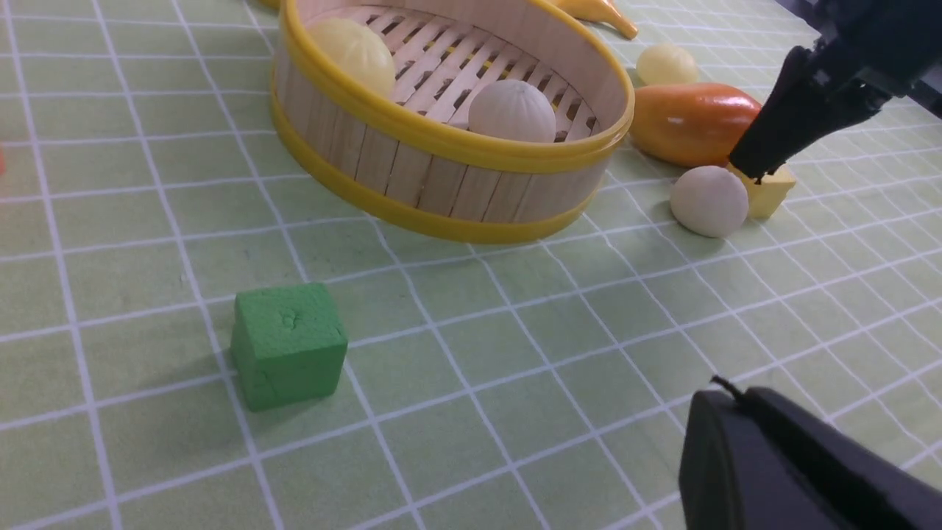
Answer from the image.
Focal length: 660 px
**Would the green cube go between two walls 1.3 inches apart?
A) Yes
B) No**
B)

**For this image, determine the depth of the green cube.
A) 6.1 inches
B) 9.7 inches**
B)

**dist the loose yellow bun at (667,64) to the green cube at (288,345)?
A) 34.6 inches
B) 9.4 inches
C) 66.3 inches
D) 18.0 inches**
D)

